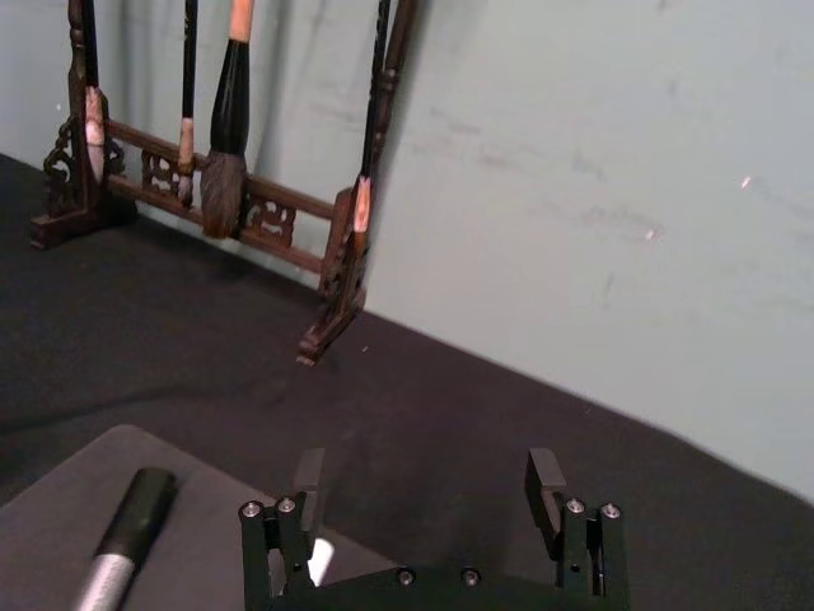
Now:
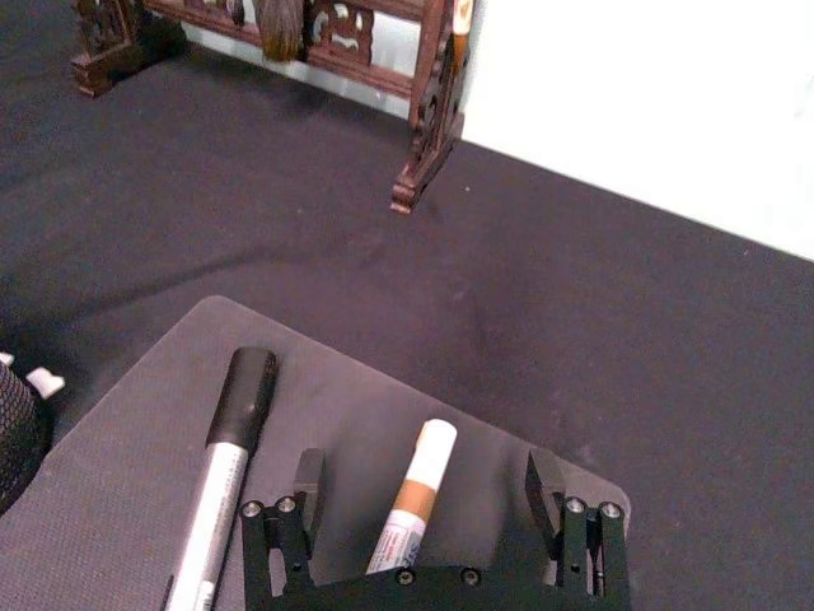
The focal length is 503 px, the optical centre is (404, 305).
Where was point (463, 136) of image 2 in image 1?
[365, 307]
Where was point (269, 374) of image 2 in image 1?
[166, 493]
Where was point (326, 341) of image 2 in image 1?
[224, 470]
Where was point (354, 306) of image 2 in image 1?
[254, 440]
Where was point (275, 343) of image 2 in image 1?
[175, 468]
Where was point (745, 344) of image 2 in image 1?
[586, 483]
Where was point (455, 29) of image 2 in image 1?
[355, 228]
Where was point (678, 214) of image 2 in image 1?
[535, 378]
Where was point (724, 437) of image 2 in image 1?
hidden
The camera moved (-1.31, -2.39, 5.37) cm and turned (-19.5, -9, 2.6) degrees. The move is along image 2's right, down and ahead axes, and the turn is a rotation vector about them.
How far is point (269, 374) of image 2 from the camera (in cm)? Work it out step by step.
Same point in image 1: (166, 493)
Lens distortion: small
Without the rotation = (166, 493) rotated by (19.5, 9, -2.6) degrees = (273, 316)
Parallax in y = 316 - 374 = -58 px
Pixels from centre = 316 - 305 = 11 px
Depth = (focal length * move down - pixels from centre * move ahead) / parallax = (503 * (-2.39) - 11 * 5.37) / (-58) = (-1202.17 - 59.07) / (-58) = -1261.24 / (-58) = 21.7 cm
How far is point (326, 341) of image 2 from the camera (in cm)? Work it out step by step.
Same point in image 1: (224, 470)
Lens distortion: small
Without the rotation = (224, 470) rotated by (19.5, 9, -2.6) degrees = (319, 296)
Parallax in y = 296 - 341 = -45 px
Pixels from centre = 296 - 305 = -9 px
Depth = (focal length * move down - pixels from centre * move ahead) / parallax = (503 * (-2.39) - (-9) * 5.37) / (-45) = (-1202.17 - (-48.33)) / (-45) = -1153.84 / (-45) = 25.6 cm
